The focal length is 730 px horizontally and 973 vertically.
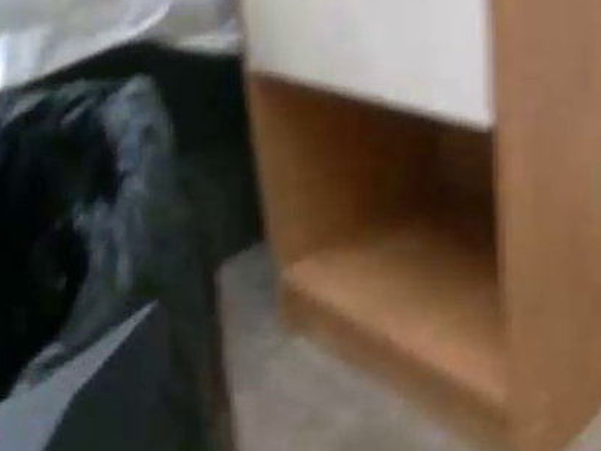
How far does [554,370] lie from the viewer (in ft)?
2.129

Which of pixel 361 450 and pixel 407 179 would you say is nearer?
pixel 361 450

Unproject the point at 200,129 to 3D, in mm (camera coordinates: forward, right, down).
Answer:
(954, -123, -94)

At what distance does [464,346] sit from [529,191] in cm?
17.9

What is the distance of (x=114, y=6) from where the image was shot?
751mm

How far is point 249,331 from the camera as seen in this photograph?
95.7cm

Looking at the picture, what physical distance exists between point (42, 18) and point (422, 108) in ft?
1.221

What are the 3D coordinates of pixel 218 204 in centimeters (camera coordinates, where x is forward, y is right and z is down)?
(109.6, -11.5, -2.5)

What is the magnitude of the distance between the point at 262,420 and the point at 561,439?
32.1 cm

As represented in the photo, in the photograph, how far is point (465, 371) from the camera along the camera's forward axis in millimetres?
695

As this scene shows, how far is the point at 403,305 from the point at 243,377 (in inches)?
8.14

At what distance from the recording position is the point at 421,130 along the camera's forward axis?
102.3cm

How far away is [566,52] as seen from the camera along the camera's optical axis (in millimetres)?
592

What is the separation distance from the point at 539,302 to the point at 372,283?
0.269 metres

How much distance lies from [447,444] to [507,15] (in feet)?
1.112

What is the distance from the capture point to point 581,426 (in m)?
0.690

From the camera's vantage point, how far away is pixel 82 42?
75.1 cm

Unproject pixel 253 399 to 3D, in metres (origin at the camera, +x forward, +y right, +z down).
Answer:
(0.848, -0.048, 0.146)

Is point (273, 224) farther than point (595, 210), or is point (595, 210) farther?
point (273, 224)

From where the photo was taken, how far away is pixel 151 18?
76.3 cm
